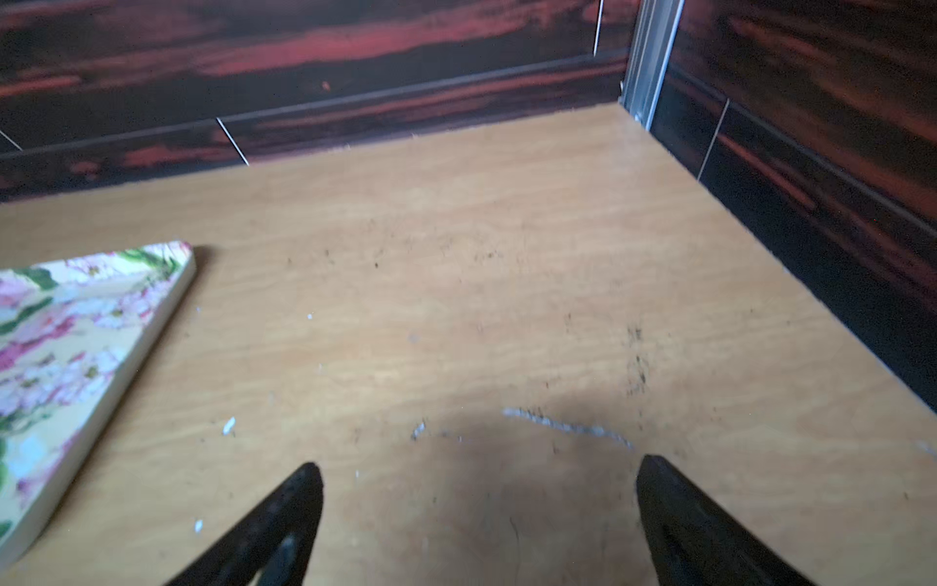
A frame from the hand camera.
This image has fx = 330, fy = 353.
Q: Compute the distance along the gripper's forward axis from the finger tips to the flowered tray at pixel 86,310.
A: 150 millimeters
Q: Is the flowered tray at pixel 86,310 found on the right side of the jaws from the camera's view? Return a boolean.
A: false
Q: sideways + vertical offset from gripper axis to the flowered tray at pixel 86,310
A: 296 millimeters left and 35 millimeters down
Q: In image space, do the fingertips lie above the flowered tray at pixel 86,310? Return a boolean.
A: false
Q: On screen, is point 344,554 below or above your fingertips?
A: below
